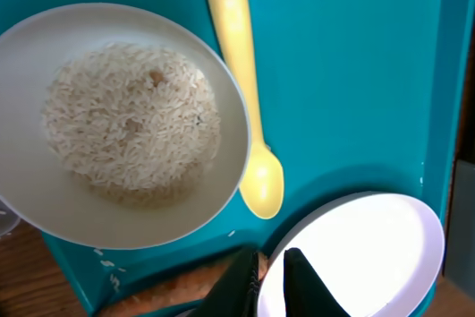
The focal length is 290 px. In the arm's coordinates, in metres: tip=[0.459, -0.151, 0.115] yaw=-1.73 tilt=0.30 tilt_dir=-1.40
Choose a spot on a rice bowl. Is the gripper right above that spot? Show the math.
Rice bowl: at (119, 129)
Going straight down, the gripper lands at: (233, 173)
Error right in the image ≈ -0.060 m
Error up in the image ≈ 0.020 m
Image right, in the arm's axes = (cos(yaw), sin(yaw)) = (cos(-1.73), sin(-1.73)) = (-0.159, -0.987)
Image up, in the arm's axes = (-sin(yaw), cos(yaw)) = (0.987, -0.159)
Move = error right × image right + error up × image up = -0.060 × (-0.159, -0.987) + 0.020 × (0.987, -0.159) = (0.029, 0.056) m
New position = tip + move = (0.459, -0.151) + (0.029, 0.056) = (0.488, -0.095) m
Length of the move = √(0.029² + 0.056²) = 0.063 m
Lined up (within 0.02 m)? 0.063 ≥ 0.02, so no
